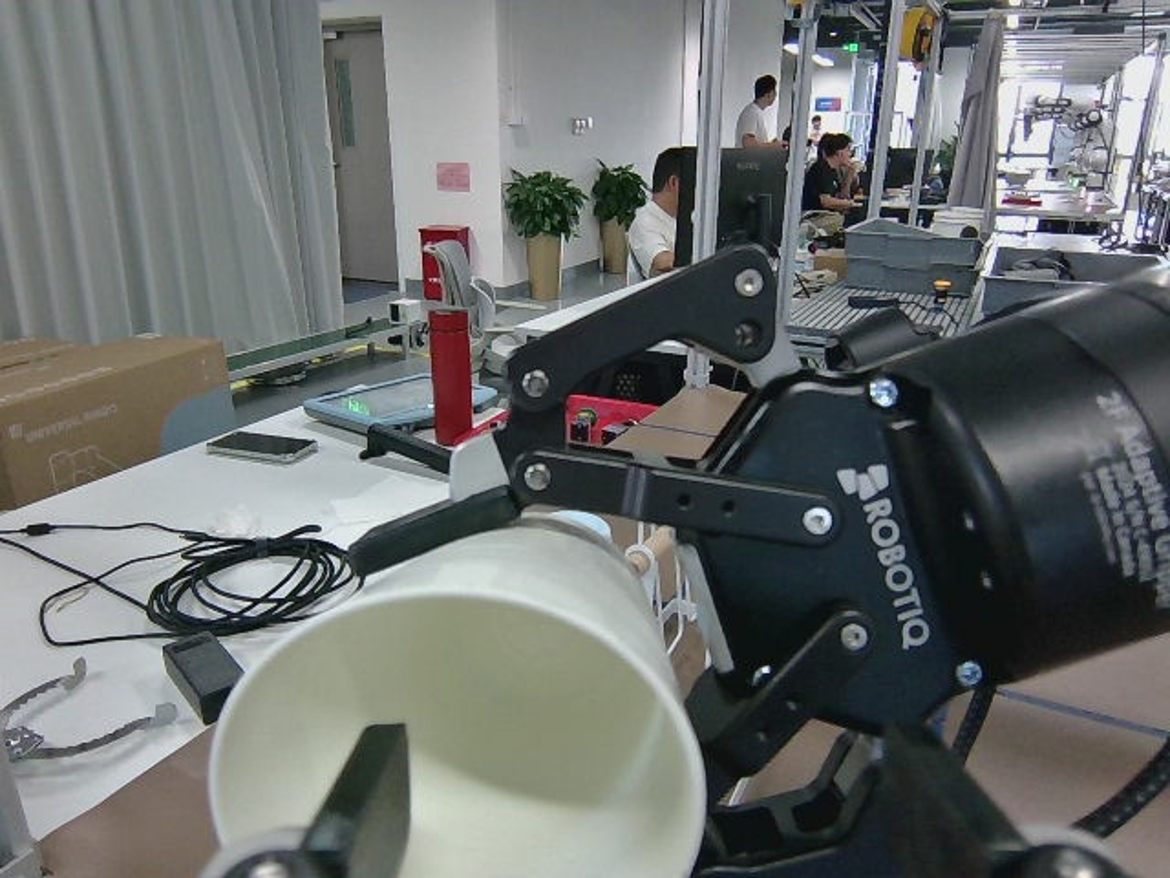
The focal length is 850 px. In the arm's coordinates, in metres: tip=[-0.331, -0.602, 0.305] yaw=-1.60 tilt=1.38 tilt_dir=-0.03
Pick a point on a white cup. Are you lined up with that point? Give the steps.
White cup: pixel (514, 650)
Going straight down, the gripper lands at: (655, 746)
Gap right in the picture ≈ -0.027 m
Gap up in the picture ≈ 0.010 m
Picture right, in the arm's axes = (cos(yaw), sin(yaw)) = (cos(-1.60), sin(-1.60)) = (-0.029, -1.000)
Picture up, in the arm's axes = (-sin(yaw), cos(yaw)) = (1.000, -0.029)
Move = gap right × picture right + gap up × picture up = -0.027 × (-0.029, -1.000) + 0.010 × (1.000, -0.029) = (0.011, 0.027) m
Goal = tip + move = (-0.331, -0.602) + (0.011, 0.027) = (-0.320, -0.575) m
Length of the move = √(0.011² + 0.027²) = 0.029 m
Lined up (within 0.02 m)? 0.029 ≥ 0.02, so no
